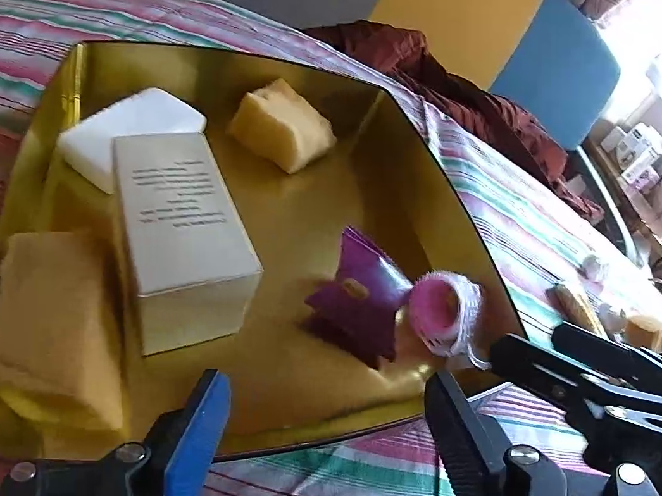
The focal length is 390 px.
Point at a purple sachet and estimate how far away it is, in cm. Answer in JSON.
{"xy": [357, 305], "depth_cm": 20.5}
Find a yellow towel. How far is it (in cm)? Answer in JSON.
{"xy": [55, 337], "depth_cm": 10.4}
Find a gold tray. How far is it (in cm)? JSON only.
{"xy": [297, 391], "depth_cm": 19.3}
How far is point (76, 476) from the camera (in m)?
0.06
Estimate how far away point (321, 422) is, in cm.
18.7
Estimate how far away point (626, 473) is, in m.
0.06
